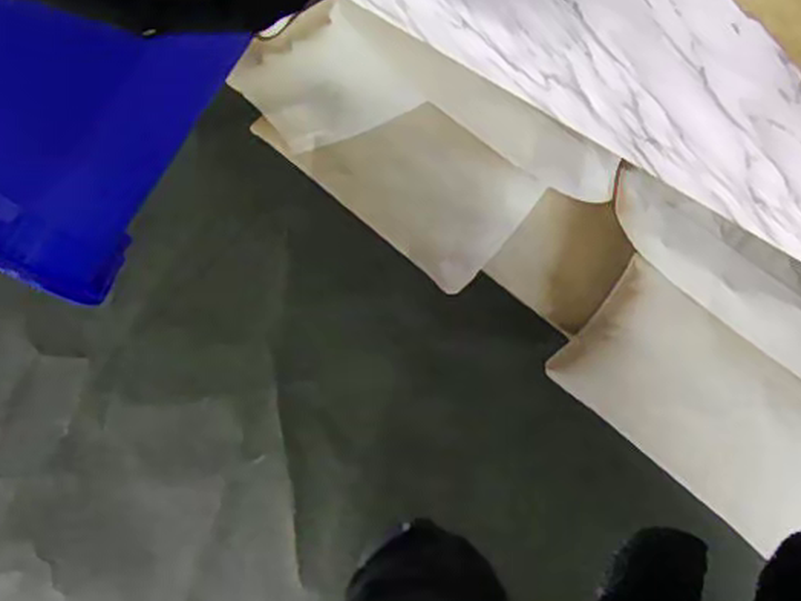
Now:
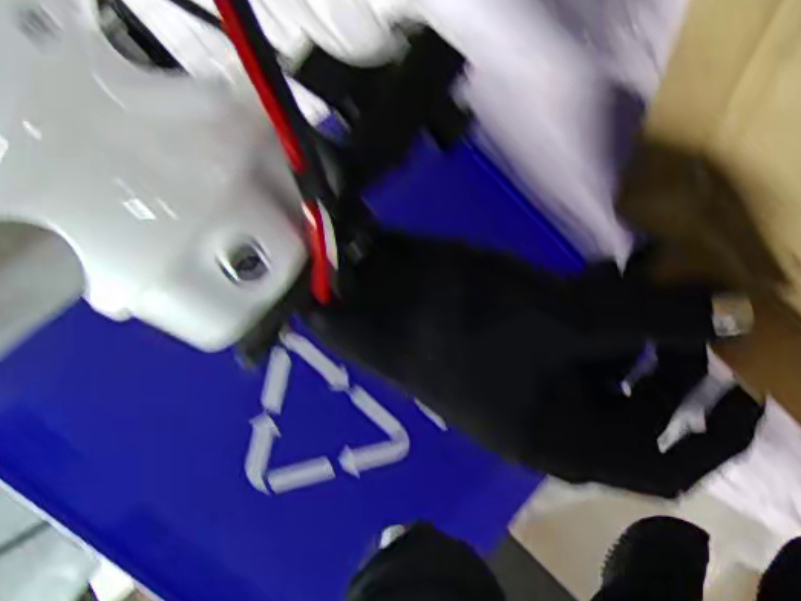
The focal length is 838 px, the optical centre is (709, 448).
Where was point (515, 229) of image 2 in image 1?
out of view
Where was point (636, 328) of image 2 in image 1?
out of view
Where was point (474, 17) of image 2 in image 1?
out of view
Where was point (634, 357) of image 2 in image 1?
out of view
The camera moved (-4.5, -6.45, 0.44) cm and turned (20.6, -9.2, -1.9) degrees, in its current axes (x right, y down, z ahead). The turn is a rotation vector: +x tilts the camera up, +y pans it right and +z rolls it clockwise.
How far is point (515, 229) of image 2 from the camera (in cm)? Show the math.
In image 1: out of view, so can't triangulate
Estimated depth ≈ 41.7 cm
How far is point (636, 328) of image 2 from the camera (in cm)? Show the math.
In image 1: out of view, so can't triangulate
Estimated depth ≈ 26.8 cm
